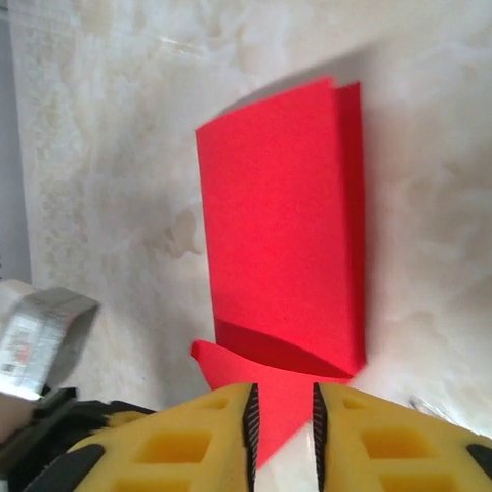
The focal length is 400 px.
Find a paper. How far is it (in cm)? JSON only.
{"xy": [284, 236], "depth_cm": 15.7}
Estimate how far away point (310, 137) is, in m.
0.140
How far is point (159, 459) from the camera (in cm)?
7.0
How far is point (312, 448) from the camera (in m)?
0.164
